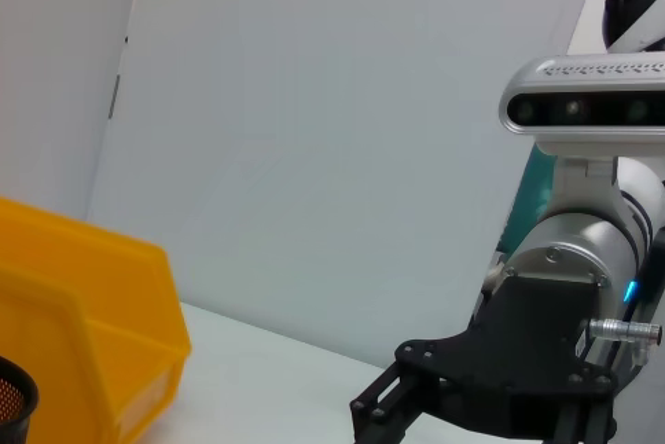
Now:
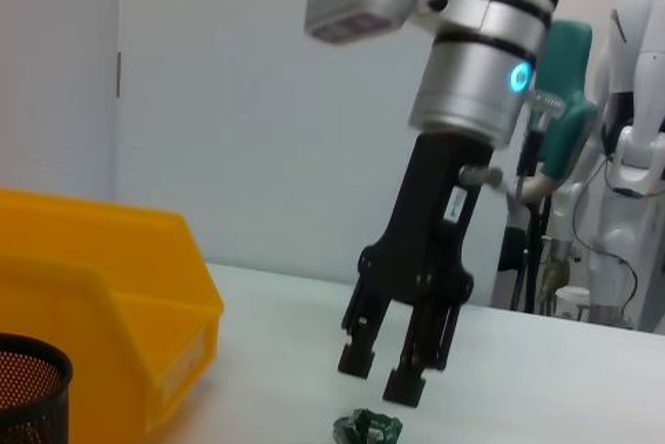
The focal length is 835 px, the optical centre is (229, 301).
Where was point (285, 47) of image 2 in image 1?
[289, 101]
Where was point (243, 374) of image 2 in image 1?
[201, 421]
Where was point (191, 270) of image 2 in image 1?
[167, 307]
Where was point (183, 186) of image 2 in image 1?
[165, 220]
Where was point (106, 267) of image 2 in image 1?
[79, 290]
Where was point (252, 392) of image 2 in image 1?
[207, 442]
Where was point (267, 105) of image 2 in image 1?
[262, 154]
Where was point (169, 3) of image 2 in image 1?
[181, 38]
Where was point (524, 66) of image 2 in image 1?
moved
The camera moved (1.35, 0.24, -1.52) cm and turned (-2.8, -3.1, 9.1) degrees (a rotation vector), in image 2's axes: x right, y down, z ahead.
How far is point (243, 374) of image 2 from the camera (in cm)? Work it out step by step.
Same point in image 1: (201, 421)
Lens distortion: small
With the camera's turn undone = (201, 421) rotated by (2.8, 3.1, -9.1) degrees = (262, 379)
Parallax in x = 262 - 243 = 19 px
Pixels from centre = 262 - 229 = 33 px
Depth = (focal length · move right - pixels from centre · move ahead) / parallax = (835 · 1.35 - 33 · (-1.52)) / 19 = (1127.25 - (-50.16)) / 19 = 1177.41 / 19 = 62.0 cm
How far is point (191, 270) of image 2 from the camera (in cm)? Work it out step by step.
Same point in image 1: (167, 307)
Lens distortion: small
With the camera's turn undone = (167, 307) rotated by (2.8, 3.1, -9.1) degrees = (211, 273)
Parallax in x = 211 - 191 = 20 px
Pixels from centre = 211 - 229 = -18 px
Depth = (focal length · move right - pixels from centre · move ahead) / parallax = (835 · 1.35 - (-18) · (-1.52)) / 20 = (1127.25 - 27.36) / 20 = 1099.89 / 20 = 55.0 cm
